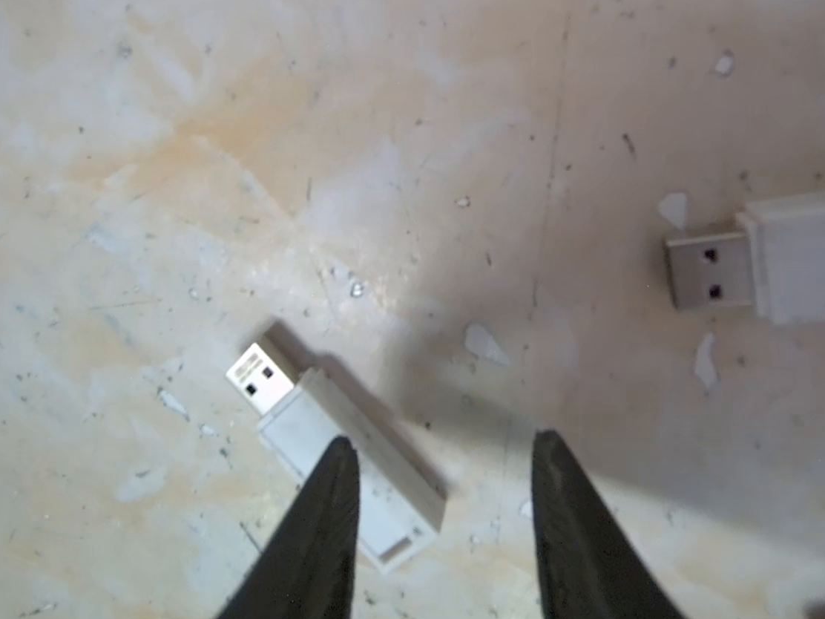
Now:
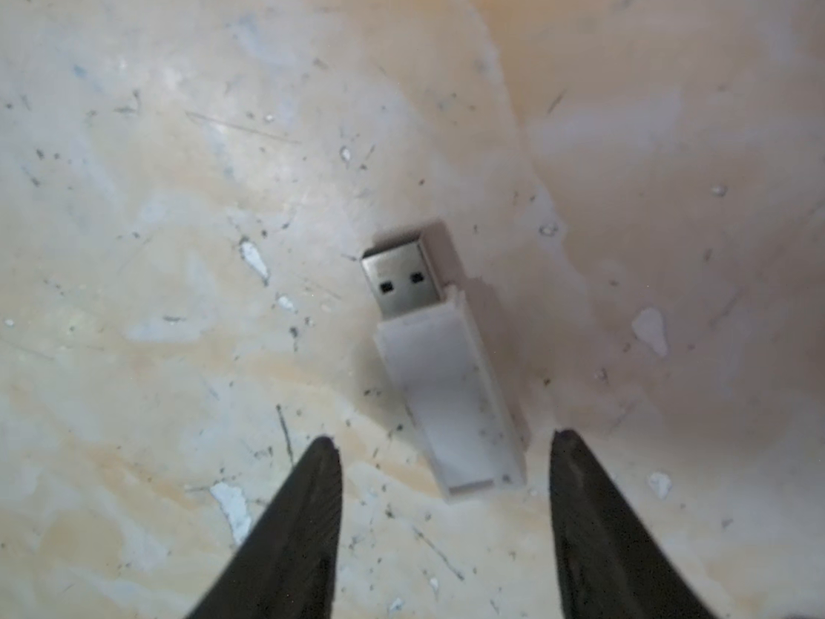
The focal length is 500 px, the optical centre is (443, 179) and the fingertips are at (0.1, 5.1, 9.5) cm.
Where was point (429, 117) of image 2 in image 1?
[233, 242]
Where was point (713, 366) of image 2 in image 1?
[555, 357]
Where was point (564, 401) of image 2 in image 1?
[451, 439]
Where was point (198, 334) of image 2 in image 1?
[162, 480]
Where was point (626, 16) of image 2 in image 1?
[321, 105]
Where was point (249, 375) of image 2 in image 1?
[210, 502]
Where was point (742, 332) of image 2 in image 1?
[560, 316]
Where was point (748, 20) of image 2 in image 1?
[406, 64]
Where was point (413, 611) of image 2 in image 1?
out of view
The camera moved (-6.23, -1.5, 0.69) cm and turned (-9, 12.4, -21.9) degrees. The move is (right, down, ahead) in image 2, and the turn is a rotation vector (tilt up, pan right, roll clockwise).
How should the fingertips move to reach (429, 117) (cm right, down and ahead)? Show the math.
In image 1: (233, 242)
Lens distortion: small
Without the rotation = (233, 242) rotated by (9, -12.4, 21.9) degrees = (97, 51)
Parallax in x = 97 - 429 = -332 px
Pixels from centre = 97 - 443 = -346 px
Depth = (focal length * move right - pixels from centre * move ahead) / parallax = (500 * (-6.23) - (-346) * 0.69) / (-332) = (-3115 - (-238.74)) / (-332) = -2876.26 / (-332) = 8.7 cm
Right of the camera = (x - centre x) * depth / focal length = (429 - 443) * 8.7 / 500 = -0.2 cm
Down from the camera = (y - centre y) * depth / focal length = (117 - 179) * 8.7 / 500 = -1.1 cm
Offset = (right, down, depth) - fingertips = (-0.2, -1.1, 8.7) - (0.1, 5.1, 9.5) = (-0.3, -6.2, -0.8) cm
Between the fingers? no
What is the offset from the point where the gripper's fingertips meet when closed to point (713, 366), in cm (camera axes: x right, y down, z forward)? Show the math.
In image 1: (555, 357)
Lens distortion: small
Without the rotation = (555, 357) rotated by (9, -12.4, 21.9) degrees = (389, 280)
Parallax in x = 389 - 713 = -324 px
Pixels from centre = 389 - 443 = -54 px
Depth = (focal length * move right - pixels from centre * move ahead) / parallax = (500 * (-6.23) - (-54) * 0.69) / (-324) = (-3115 - (-37.26)) / (-324) = -3077.74 / (-324) = 9.5 cm
Right of the camera: about 5.1 cm
Down from the camera: about 3.3 cm
Offset = (right, down, depth) - fingertips = (5.1, 3.3, 9.5) - (0.1, 5.1, 9.5) = (5.0, -1.8, 0.0) cm
Between the fingers? no
